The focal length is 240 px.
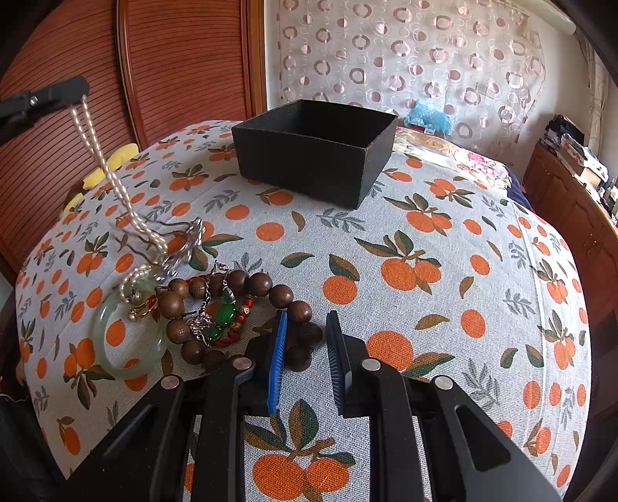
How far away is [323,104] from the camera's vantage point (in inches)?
9.54

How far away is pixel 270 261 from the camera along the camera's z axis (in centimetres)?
15.8

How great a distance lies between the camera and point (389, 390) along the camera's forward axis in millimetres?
64

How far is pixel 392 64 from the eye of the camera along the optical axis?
1.293 metres

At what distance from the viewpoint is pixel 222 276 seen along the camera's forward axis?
136 mm

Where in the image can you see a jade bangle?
(128, 336)

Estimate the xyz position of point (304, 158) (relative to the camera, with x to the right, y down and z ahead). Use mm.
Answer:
(-2, -81, 176)

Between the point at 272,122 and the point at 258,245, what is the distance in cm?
15.4

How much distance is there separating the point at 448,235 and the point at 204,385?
198mm

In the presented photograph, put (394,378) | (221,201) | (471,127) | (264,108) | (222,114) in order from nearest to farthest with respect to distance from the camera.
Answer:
(394,378) < (221,201) < (222,114) < (471,127) < (264,108)

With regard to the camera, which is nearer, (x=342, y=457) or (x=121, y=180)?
(x=342, y=457)

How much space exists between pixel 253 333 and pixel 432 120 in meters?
2.004

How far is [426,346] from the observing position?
117mm

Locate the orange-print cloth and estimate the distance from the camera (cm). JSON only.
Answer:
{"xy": [425, 270], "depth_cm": 15.2}

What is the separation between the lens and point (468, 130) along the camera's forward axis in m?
1.364

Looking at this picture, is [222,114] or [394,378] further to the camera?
[222,114]

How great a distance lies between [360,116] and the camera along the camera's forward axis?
23.4 cm

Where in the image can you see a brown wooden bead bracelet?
[240, 309]

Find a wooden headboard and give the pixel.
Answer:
(174, 58)

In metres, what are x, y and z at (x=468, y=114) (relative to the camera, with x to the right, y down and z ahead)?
(1.260, -1.149, 1.278)

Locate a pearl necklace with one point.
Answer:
[112,178]

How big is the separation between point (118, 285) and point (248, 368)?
14.7 centimetres
